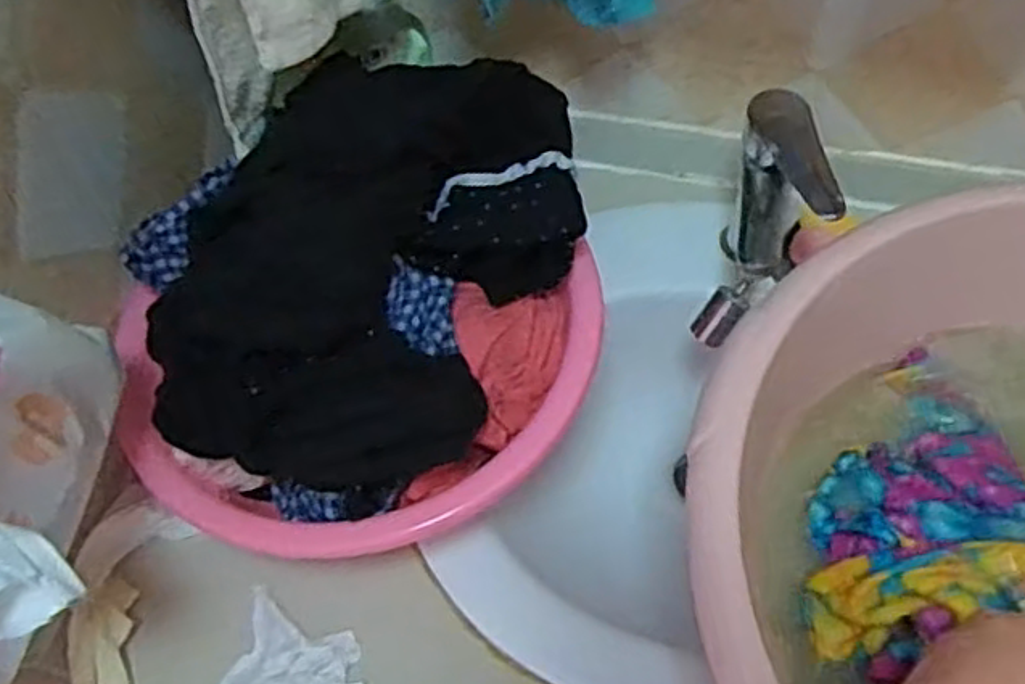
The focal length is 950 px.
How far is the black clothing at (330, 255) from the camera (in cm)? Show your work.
Edges: (157, 288), (555, 288)
Actual span ≈ 25.9 cm
Apparent span = 555 - 157 = 398 px
Depth = focal length × actual span / apparent span = 950 × 25.9 / 398 = 61.8 cm
